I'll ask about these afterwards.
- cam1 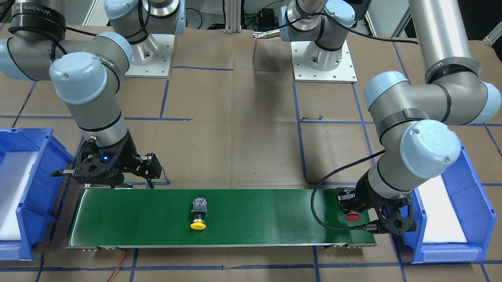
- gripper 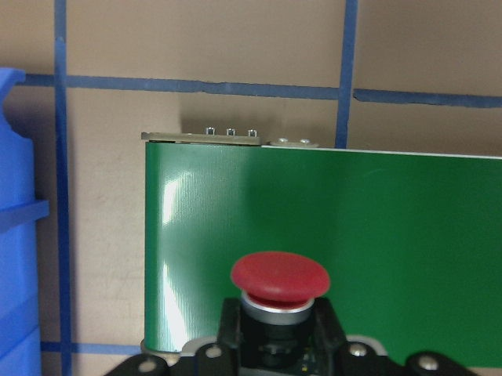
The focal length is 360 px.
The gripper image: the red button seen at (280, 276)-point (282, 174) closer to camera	red button seen at (280, 276)
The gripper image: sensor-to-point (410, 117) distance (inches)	12.2
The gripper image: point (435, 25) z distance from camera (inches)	11.8
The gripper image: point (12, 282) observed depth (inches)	11.4
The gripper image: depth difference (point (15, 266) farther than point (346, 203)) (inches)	1.7
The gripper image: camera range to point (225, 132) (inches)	12.3
